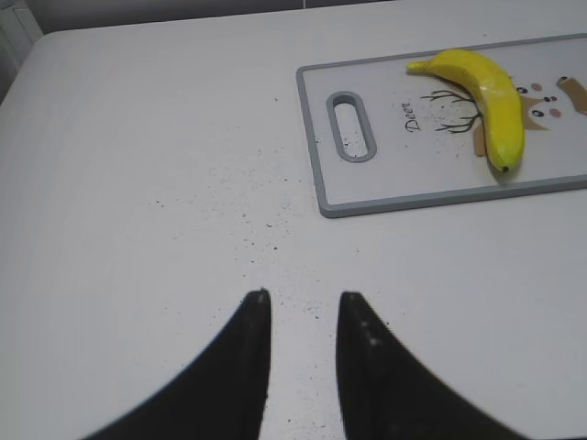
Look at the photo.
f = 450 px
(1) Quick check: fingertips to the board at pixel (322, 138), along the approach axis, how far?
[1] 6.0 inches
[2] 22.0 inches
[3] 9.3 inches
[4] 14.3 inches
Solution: [4]
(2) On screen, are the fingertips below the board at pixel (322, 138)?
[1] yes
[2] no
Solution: [1]
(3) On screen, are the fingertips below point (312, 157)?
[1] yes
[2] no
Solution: [1]
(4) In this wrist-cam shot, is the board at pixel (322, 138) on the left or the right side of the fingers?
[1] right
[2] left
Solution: [1]
